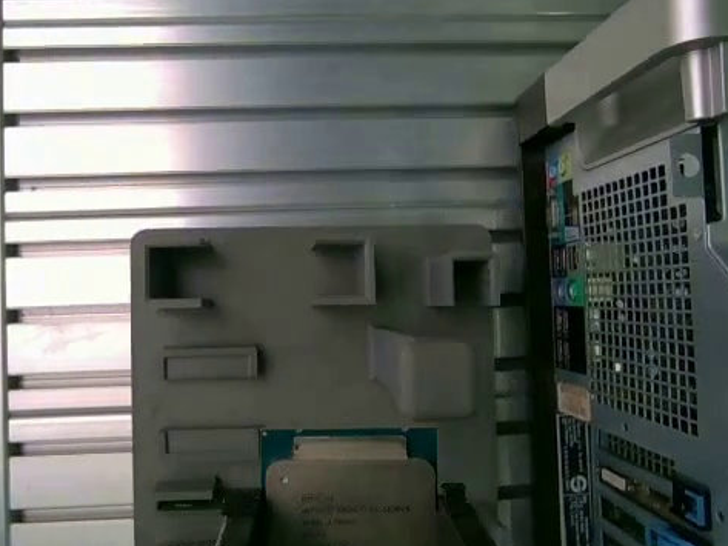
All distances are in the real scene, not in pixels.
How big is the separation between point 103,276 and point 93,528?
5.98 inches

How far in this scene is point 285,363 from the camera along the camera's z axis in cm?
36.3

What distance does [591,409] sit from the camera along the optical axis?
1.088 feet

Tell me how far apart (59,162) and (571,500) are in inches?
14.54

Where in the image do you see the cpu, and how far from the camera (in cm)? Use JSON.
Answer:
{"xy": [350, 537], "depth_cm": 14.9}

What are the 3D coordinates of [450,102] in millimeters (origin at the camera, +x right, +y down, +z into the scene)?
(53, -107, 390)

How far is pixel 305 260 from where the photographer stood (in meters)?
0.367

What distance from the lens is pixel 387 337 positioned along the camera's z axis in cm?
32.0

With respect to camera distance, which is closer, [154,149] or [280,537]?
[280,537]

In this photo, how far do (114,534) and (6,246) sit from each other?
0.610 ft

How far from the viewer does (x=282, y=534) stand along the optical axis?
0.148m

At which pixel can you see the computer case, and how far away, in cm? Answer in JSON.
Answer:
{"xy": [662, 300], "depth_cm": 27.2}

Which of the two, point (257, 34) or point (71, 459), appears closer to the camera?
point (71, 459)

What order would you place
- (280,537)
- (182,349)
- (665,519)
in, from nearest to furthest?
(280,537)
(665,519)
(182,349)

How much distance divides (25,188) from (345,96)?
205 millimetres

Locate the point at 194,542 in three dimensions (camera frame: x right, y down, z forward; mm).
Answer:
(-99, 158, 348)

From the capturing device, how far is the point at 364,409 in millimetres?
369

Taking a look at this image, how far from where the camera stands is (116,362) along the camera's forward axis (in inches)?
14.06

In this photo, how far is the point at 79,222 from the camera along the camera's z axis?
35.8 cm

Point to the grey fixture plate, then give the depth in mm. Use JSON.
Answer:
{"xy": [287, 317], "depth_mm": 364}
